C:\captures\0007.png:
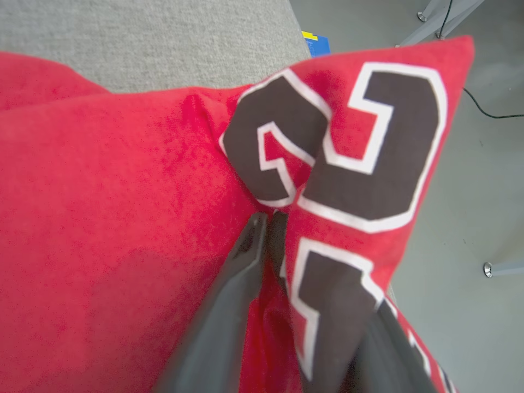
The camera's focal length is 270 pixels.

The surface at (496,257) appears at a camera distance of 81.4 centimeters.
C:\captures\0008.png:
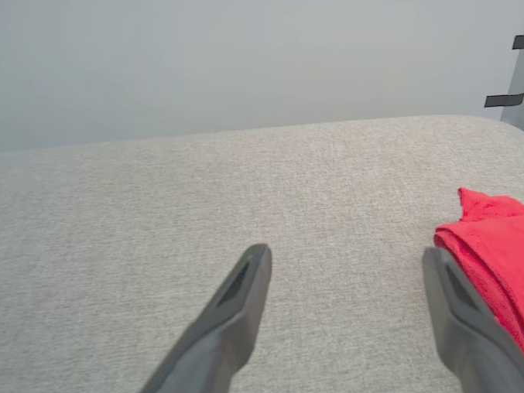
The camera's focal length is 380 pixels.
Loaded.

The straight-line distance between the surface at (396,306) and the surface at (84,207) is 24.1 centimeters.
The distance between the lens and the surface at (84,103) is 63.6 centimeters.
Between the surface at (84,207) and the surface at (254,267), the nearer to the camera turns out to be the surface at (254,267).
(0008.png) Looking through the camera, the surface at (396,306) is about 20.3 centimeters away.
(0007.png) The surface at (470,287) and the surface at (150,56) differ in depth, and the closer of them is the surface at (150,56).
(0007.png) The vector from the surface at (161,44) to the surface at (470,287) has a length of 99.6 centimeters.
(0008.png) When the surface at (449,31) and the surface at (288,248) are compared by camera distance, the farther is the surface at (449,31).
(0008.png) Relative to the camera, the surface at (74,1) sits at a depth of 55.0 centimeters.
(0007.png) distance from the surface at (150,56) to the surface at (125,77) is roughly 1.9 centimeters
